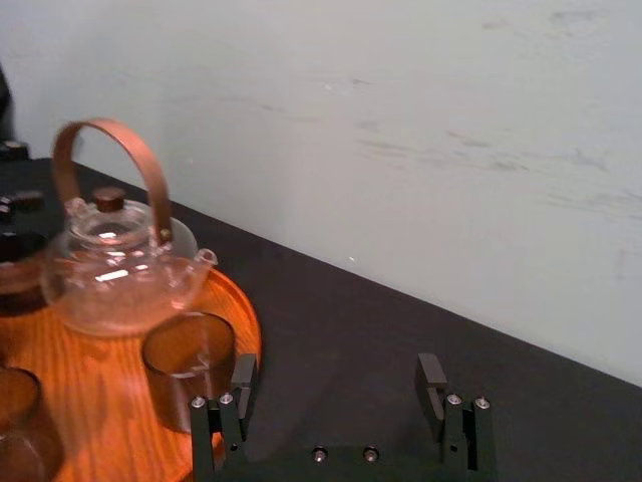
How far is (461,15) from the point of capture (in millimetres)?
345

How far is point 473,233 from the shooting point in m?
0.411

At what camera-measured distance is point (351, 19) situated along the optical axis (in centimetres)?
39.8

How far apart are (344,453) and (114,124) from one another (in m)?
0.319

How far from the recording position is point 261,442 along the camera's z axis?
0.288 metres

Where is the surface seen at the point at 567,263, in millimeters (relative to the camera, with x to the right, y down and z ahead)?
(232, 16, 372)

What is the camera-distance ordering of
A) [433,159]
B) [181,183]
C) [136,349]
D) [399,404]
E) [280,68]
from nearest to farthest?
[399,404], [136,349], [433,159], [280,68], [181,183]

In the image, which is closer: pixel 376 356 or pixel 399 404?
pixel 399 404

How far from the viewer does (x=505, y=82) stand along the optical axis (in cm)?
34.5

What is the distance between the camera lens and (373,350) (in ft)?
1.253

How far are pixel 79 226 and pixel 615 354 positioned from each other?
52.2 centimetres

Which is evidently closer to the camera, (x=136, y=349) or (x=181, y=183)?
(x=136, y=349)

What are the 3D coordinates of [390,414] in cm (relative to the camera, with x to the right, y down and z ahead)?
(5.4, 13.5, 31.8)

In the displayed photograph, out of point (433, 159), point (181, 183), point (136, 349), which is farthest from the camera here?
point (181, 183)

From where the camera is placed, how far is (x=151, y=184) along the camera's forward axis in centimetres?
31.7

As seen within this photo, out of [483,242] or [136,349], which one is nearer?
[136,349]

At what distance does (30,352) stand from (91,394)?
0.084m

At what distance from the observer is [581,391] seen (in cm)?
35.2

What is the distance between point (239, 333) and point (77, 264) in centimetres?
15.6

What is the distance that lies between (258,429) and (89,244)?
0.215 m

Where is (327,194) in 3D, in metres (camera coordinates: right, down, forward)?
(0.005, -0.066, 0.494)

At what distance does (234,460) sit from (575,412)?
0.320m

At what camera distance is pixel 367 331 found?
0.406 m
